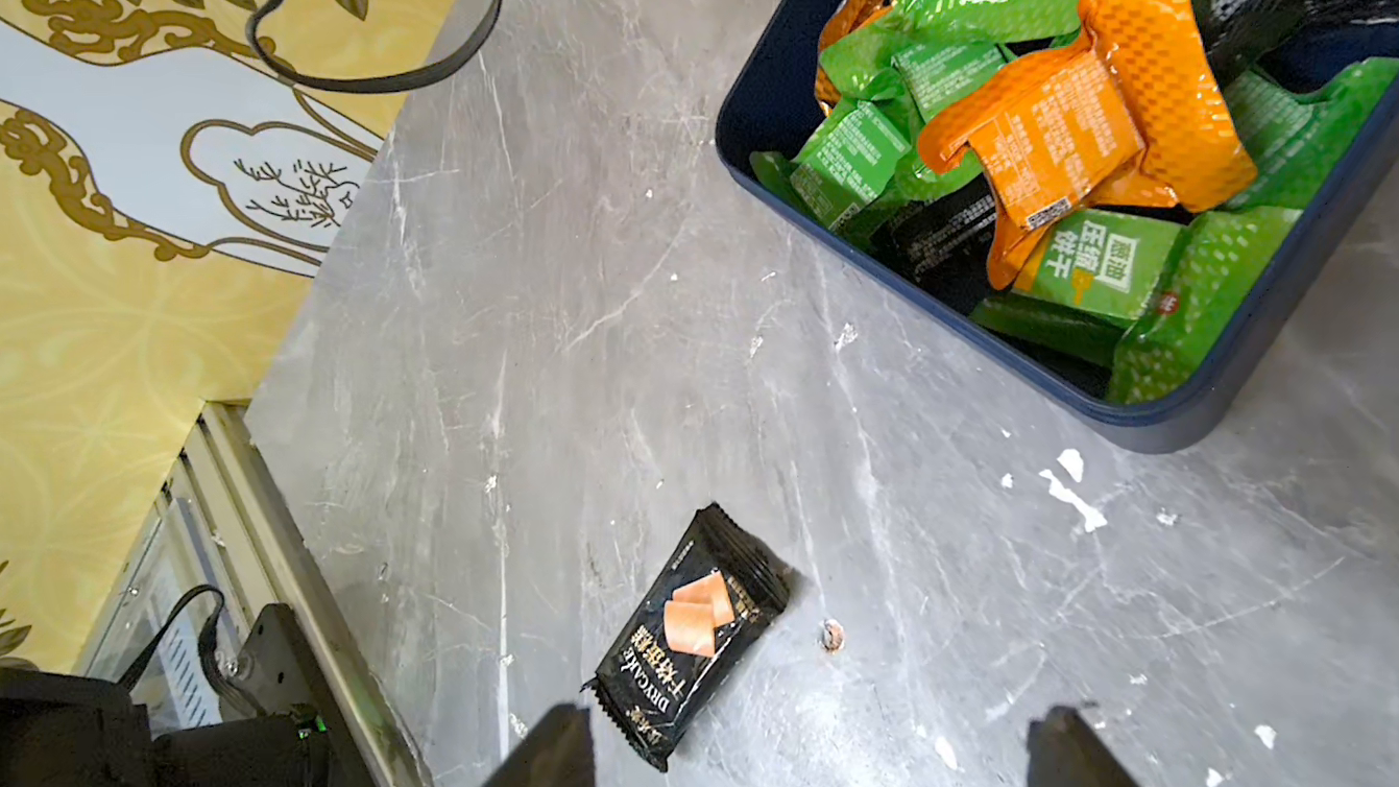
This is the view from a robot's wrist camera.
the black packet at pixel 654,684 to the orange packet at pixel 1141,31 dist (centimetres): 26
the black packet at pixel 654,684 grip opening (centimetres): 4
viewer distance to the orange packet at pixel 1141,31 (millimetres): 199
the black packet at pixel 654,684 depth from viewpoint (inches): 11
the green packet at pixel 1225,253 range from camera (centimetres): 20
